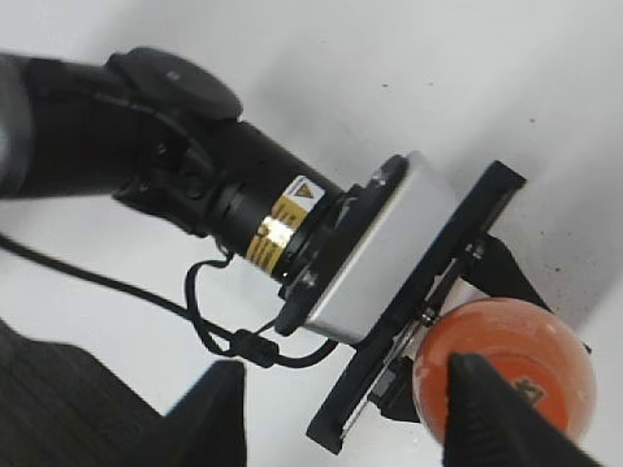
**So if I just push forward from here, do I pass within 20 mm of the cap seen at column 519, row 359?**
No.

